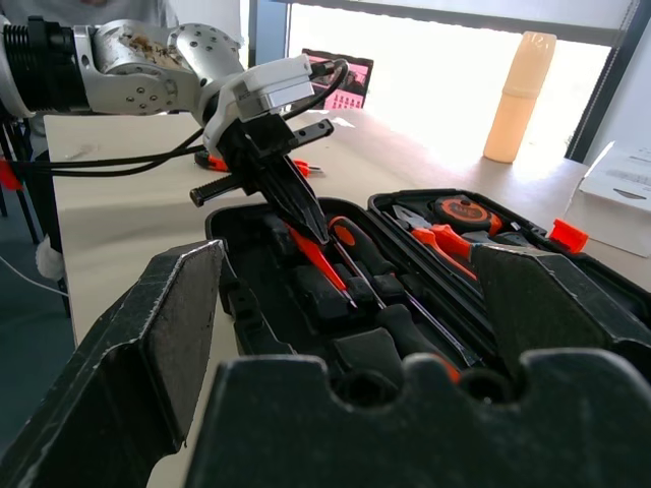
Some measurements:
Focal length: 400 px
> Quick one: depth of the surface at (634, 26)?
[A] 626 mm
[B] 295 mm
A
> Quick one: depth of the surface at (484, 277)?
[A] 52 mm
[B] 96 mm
B
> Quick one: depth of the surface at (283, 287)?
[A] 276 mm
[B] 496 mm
A
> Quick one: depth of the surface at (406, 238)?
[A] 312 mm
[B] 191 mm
A
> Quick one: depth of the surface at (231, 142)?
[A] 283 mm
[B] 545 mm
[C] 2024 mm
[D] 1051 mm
A
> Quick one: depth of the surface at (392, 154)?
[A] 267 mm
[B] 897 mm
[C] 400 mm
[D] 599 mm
D
